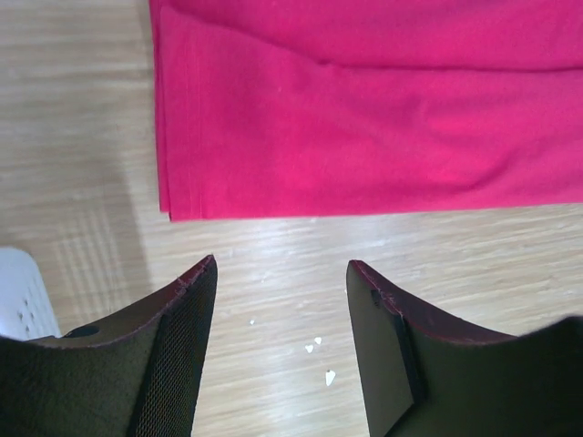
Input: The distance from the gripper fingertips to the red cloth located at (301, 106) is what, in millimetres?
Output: 129
